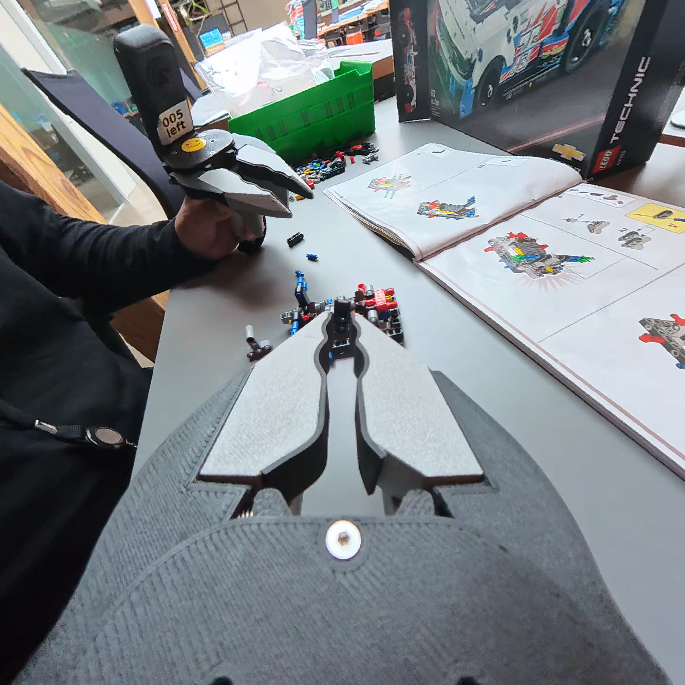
Input: Which one is closer up, pixel <74, 228> or the green bin seen at <307, 118>? Answer in JSON.
Output: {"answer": "pixel <74, 228>"}
Input: Along the optical axis, what's the offset from pixel <660, 589> to pixel <542, 388> (cm)? Answer in JSON.
Output: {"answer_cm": 6.2}
Input: What's the distance to pixel <672, 528> from the camera position (cm)? Answer in JSON.
Output: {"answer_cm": 12.3}
Input: Give me the range from the camera to pixel <276, 118>. Report lengths in cm. Answer in JSON.
Output: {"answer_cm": 52.3}
Input: Estimate the camera's range to pixel <243, 403>. Report lengths in cm. Answer in JSON.
Output: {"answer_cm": 8.2}
Input: What depth would a depth sensor at the camera report for pixel <92, 44> (cm)? Answer in JSON.
Output: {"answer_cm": 421.9}
Input: I want to know how far the green bin seen at <307, 118> is from pixel <672, 528>. Report lengths in cm. Answer in JSON.
Output: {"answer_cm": 67.9}
